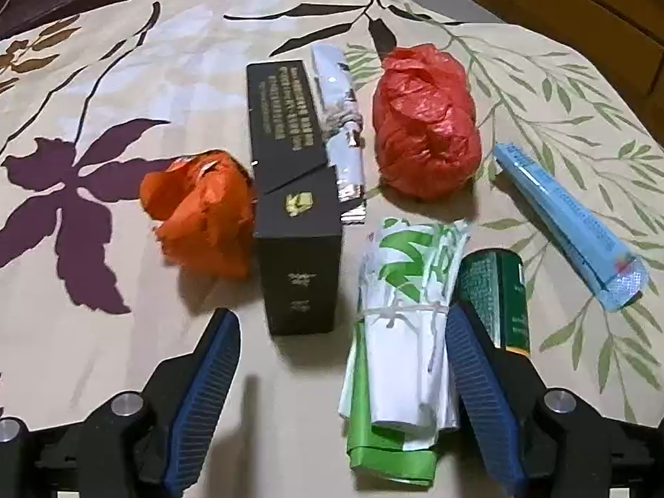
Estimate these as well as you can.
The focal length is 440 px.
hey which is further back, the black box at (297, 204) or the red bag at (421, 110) the red bag
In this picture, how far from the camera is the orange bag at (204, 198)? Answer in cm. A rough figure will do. 14 cm
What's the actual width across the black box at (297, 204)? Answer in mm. 21 mm
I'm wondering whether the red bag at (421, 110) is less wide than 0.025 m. nope
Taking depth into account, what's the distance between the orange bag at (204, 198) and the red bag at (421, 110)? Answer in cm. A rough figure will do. 9 cm
